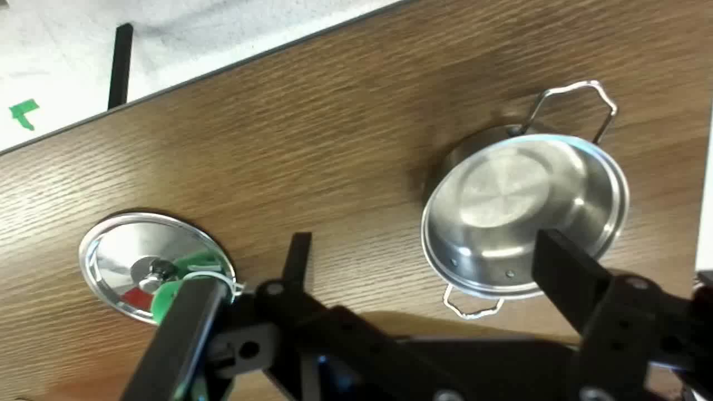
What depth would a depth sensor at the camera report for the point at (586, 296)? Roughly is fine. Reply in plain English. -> The distance between the lens and the point at (586, 296) is 0.13 m.
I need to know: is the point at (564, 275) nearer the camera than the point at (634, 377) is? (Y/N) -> N.
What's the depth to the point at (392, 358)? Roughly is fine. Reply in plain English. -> The point at (392, 358) appears at a camera distance of 0.09 m.
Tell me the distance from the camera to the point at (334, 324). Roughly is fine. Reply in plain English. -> From the lens, the point at (334, 324) is about 0.10 m away.
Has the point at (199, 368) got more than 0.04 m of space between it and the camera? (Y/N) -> Y.
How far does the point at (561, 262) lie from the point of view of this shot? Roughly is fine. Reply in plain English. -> The point at (561, 262) is at a depth of 0.14 m.
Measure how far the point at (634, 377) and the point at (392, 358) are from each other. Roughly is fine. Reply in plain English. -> The real-world distance between the point at (634, 377) and the point at (392, 358) is approximately 0.05 m.
